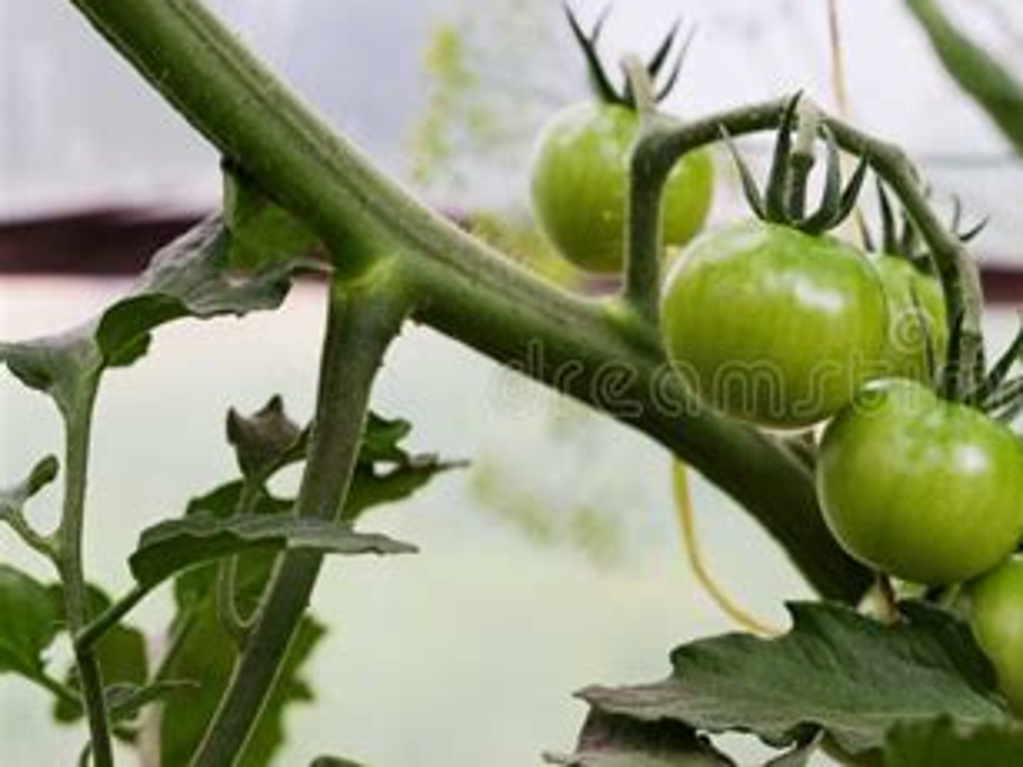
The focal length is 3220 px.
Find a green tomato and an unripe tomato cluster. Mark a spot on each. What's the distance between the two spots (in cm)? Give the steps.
Green tomato: at (774, 321), depth ~ 59.6 cm
Unripe tomato cluster: at (874, 411), depth ~ 60.3 cm
Offset across the image ~ 2.5 cm
Depth offset = 60.3 - 59.6 = 0.7 cm
Distance = sqrt(offset across the image**2 + depth offset**2) = sqrt(2.5**2 + 0.7**2) = 2.6 cm
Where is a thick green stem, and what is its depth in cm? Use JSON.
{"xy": [301, 568], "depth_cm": 59.0}
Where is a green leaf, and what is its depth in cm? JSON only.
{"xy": [821, 678], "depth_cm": 57.6}
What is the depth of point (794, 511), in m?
0.652
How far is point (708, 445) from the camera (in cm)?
63.8
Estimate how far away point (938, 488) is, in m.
0.592
